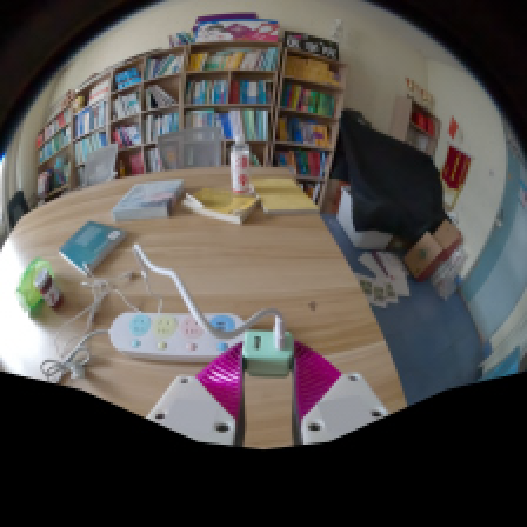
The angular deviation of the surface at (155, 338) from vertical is 89°.
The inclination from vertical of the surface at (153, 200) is 87°.
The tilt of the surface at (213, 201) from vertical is 86°.
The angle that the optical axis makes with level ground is 43°.
